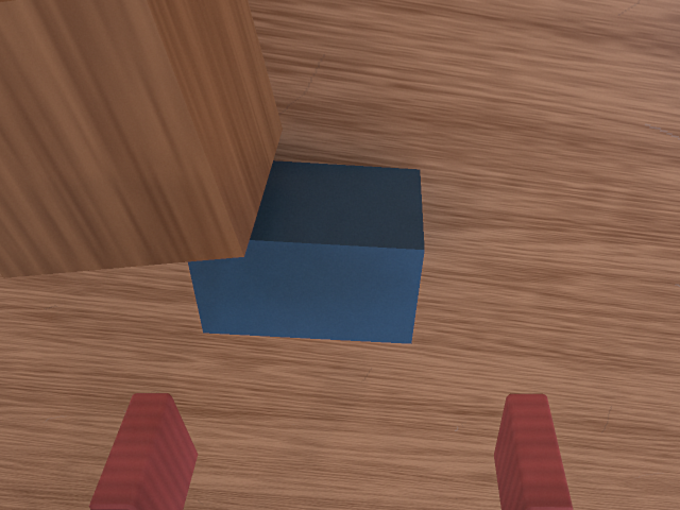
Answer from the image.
Q: Distance of the surface at [585, 206] from the lens?
A: 1.8cm
B: 7.6cm
C: 15.6cm
D: 3.7cm
A: C
Q: Where along the depth axis is the cube at pixel [100, 130], counting from the camera?
A: 9.5cm
B: 5.1cm
A: A
Q: How far is the block at pixel [323, 258] from where the picture was taken?
A: 28.5cm
B: 13.2cm
C: 61.9cm
A: B
Q: I'm wondering how far the cube at pixel [100, 130] is from the block at pixel [323, 258].
A: 56.4cm
B: 5.4cm
C: 11.8cm
D: 25.8cm
A: B
Q: What's the camera's distance to the surface at [139, 167]?
A: 9.9cm
B: 6.6cm
A: A
Q: Tell me how far into the scene the surface at [490, 402] sits, measured from the camera.
A: 47.5cm
B: 21.8cm
A: B
